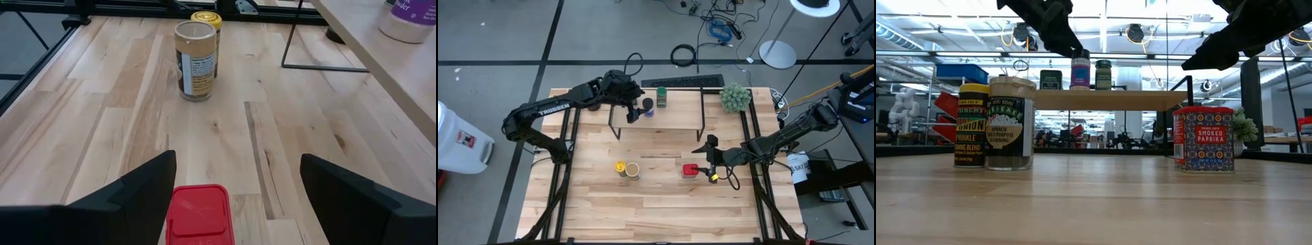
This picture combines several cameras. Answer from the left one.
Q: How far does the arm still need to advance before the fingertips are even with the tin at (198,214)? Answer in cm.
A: 3.4 cm in the pointing direction.
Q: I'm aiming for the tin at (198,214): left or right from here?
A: left
